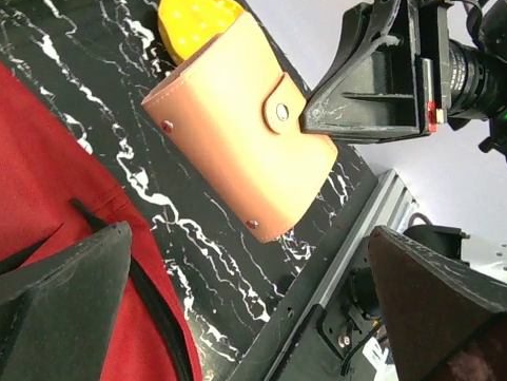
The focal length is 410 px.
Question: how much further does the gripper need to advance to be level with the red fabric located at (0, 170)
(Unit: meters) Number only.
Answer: 0.087

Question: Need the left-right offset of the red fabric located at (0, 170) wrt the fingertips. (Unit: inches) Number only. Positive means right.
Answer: -6.1

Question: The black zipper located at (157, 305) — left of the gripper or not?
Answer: Yep.

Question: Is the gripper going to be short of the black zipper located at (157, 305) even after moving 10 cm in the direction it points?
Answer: Nope.

